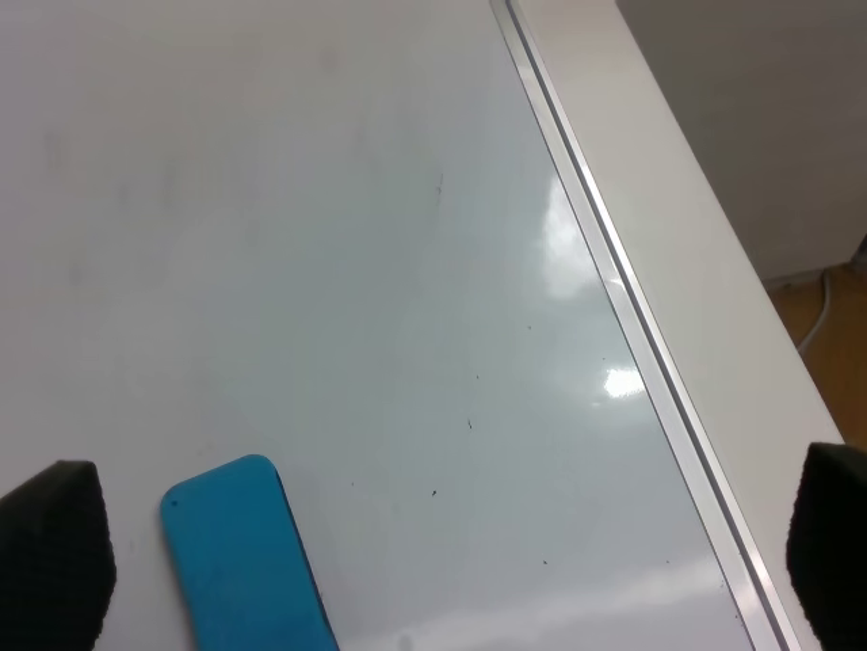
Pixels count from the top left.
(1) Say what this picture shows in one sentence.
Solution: A blue, rounded rectangular object lies on a shiny white surface with a metallic edge strip, between two black gripper fingertips at the lower left and right edges of the view.
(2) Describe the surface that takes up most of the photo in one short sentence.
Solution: It is a glossy, whitish surface with small dark specks and a metallic strip along its right side.
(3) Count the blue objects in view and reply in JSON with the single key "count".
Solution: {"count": 1}
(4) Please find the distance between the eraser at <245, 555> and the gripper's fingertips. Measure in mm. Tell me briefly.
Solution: Measured at the fingertips, my distance to the eraser at <245, 555> is 245 mm.
